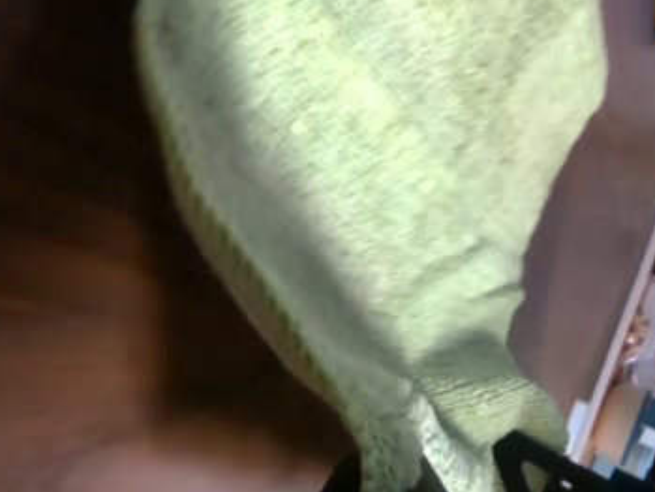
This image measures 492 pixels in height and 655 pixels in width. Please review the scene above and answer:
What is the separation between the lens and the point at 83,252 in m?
0.114

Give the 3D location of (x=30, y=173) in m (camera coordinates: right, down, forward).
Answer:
(-0.047, -0.011, 0.101)

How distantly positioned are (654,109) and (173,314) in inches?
25.19

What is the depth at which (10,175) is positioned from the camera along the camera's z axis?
3.89 inches

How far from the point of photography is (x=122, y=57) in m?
0.108

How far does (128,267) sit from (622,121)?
1.619 feet

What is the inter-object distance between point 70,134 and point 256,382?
0.302 feet

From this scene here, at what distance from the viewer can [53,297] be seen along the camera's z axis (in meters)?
0.112

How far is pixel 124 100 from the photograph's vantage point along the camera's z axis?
11.1cm

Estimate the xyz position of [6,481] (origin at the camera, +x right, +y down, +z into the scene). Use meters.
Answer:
(-0.060, 0.044, 0.116)

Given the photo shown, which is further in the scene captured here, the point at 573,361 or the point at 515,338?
the point at 573,361

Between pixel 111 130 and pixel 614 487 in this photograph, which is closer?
pixel 111 130

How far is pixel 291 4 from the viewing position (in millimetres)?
136

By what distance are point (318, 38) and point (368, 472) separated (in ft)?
0.335

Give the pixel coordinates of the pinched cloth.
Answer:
[387, 472]

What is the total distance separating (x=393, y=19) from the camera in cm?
16.4

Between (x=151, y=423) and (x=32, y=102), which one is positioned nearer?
(x=32, y=102)

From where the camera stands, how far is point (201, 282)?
142 mm
